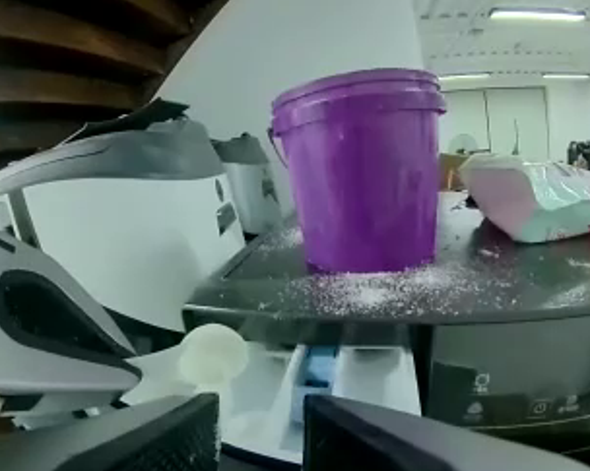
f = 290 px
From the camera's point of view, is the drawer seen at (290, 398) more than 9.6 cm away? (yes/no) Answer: yes
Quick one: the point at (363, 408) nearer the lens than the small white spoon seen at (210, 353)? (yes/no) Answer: yes
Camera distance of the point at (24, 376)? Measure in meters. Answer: 0.080 m
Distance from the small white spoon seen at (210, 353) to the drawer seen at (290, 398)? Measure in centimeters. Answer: 7.5 cm
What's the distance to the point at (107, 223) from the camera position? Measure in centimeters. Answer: 41.0 cm
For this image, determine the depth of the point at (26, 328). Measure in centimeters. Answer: 11.7 cm
